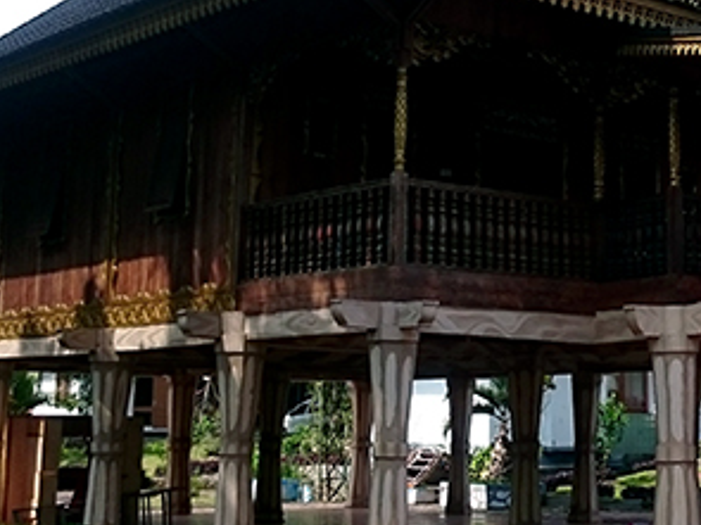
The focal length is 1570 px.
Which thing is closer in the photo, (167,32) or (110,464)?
(167,32)

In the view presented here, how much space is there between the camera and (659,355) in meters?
13.9

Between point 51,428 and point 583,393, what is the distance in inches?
272

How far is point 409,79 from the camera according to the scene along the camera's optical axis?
15794 mm

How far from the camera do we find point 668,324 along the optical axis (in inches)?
542

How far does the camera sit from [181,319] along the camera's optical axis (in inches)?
608

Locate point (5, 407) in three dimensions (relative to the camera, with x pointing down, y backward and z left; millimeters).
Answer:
(1866, -21351, 4443)

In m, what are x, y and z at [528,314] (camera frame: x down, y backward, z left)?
(0.47, -14.09, -1.60)

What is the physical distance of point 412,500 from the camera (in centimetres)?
3048

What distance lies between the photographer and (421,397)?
42621 millimetres

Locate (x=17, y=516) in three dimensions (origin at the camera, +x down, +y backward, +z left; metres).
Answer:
(3.13, -20.37, 4.08)

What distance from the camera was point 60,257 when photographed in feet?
62.6

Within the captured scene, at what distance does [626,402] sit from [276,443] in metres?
20.2

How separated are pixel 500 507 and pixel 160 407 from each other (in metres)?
21.9

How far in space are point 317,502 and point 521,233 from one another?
16458 millimetres

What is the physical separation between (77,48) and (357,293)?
4.46 meters

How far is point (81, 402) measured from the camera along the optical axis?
141 ft

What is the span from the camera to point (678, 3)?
553 inches

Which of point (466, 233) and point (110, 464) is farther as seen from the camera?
point (110, 464)

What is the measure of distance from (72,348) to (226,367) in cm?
324
